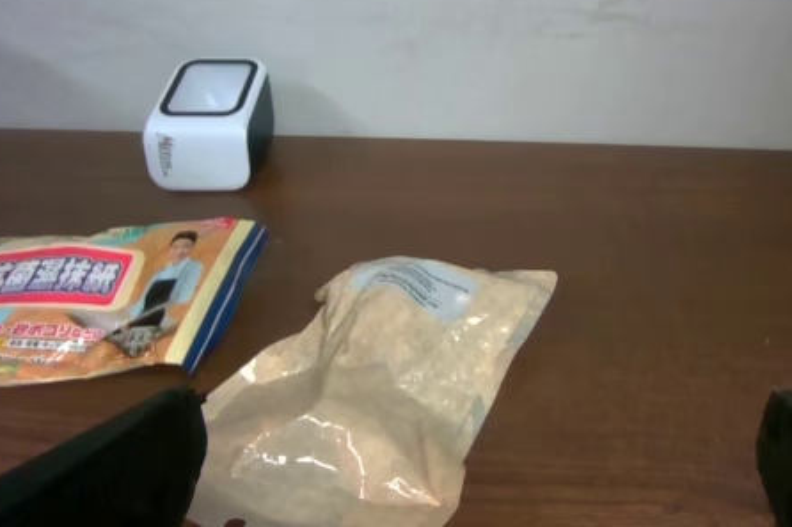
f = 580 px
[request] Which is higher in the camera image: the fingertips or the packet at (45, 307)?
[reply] the packet at (45, 307)
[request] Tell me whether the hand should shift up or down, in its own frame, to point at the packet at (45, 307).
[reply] down
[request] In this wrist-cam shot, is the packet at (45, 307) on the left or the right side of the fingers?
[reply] left
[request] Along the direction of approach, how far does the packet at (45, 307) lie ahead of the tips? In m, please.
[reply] 0.199 m
